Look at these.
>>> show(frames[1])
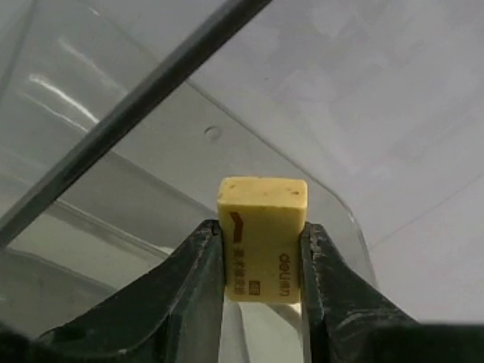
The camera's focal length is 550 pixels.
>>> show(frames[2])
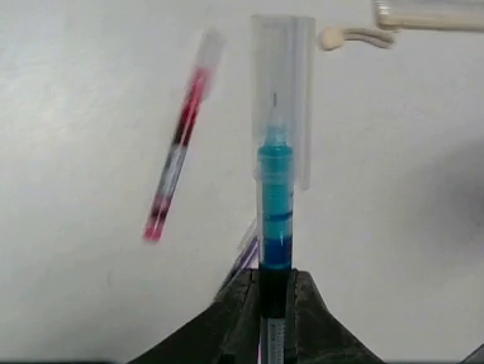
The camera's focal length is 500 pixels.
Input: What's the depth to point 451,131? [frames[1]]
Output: 0.321 meters
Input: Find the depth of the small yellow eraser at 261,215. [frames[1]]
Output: 0.134 meters
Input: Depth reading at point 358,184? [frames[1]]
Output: 0.354 meters
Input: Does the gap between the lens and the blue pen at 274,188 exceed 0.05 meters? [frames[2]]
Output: yep
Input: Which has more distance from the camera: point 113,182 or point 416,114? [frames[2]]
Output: point 416,114
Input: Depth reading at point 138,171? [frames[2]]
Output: 0.314 meters
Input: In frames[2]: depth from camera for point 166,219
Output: 0.318 meters
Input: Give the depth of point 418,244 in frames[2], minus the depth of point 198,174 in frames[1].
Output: 0.073 meters
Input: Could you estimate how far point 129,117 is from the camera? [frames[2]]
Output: 0.314 meters
